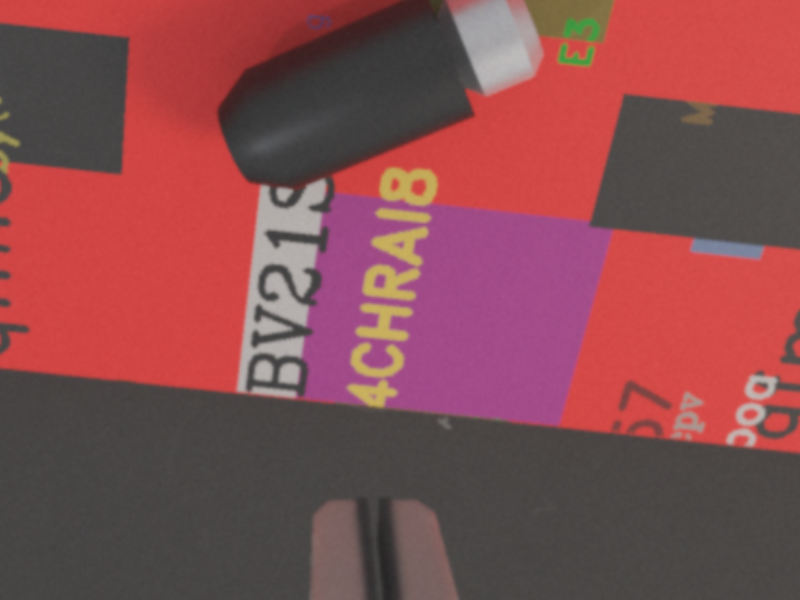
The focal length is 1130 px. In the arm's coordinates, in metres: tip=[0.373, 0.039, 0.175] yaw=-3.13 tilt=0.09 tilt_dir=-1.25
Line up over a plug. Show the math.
Plug: at (377, 84)
Where the gripper would land: (342, 132)
Error right in the picture ≈ 0.005 m
Error up in the picture ≈ 0.008 m
Picture right, in the arm's axes = (cos(yaw), sin(yaw)) = (cos(-3.13), sin(-3.13)) = (-1.000, -0.012)
Picture up, in the arm's axes = (-sin(yaw), cos(yaw)) = (0.012, -1.000)
Move = error right * picture right + error up * picture up = 0.005 * (-1.000, -0.012) + 0.008 * (0.012, -1.000) = (-0.005, -0.008) m
Goal = tip + move = (0.373, 0.039) + (-0.005, -0.008) = (0.368, 0.031) m
Length of the move = sqrt((-0.005)^2 + (-0.008)^2) = 0.009 m
Lined up already (within 0.02 m)? 0.009 < 0.02, so yes
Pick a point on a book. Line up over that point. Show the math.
Book: at (98, 209)
Where the gripper would land: (342, 132)
Error right in the picture ≈ -0.046 m
Error up in the picture ≈ -0.025 m
Picture right, in the arm's axes = (cos(yaw), sin(yaw)) = (cos(-3.13), sin(-3.13)) = (-1.000, -0.012)
Picture up, in the arm's axes = (-sin(yaw), cos(yaw)) = (0.012, -1.000)
Move = error right * picture right + error up * picture up = -0.046 * (-1.000, -0.012) + (-0.025) * (0.012, -1.000) = (0.046, 0.026) m
Goal = tip + move = (0.373, 0.039) + (0.046, 0.026) = (0.419, 0.065) m
Length of the move = sqrt(0.046^2 + 0.026^2) = 0.053 m
Lined up already (within 0.02 m)? 0.053 >= 0.02, so no
